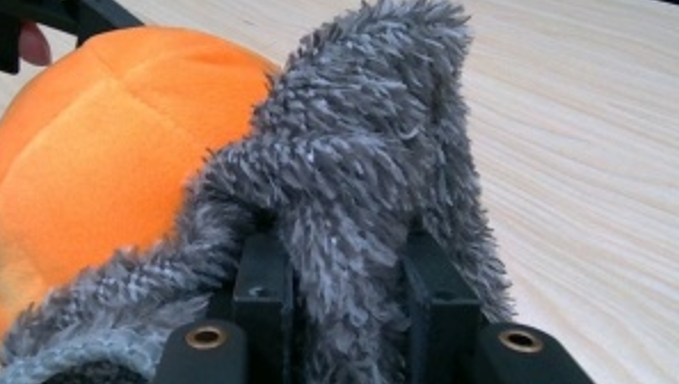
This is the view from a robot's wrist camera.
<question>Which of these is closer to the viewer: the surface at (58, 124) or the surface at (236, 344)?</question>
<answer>The surface at (236, 344) is closer.</answer>
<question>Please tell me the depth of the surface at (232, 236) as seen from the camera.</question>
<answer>About 9.0 centimeters from the camera.</answer>
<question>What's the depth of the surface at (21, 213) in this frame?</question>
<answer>Depth: 11.4 centimeters.</answer>
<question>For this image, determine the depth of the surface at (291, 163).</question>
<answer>Looks like 8.4 centimeters.</answer>
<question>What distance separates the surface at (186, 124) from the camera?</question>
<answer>It's about 10.3 centimeters away.</answer>
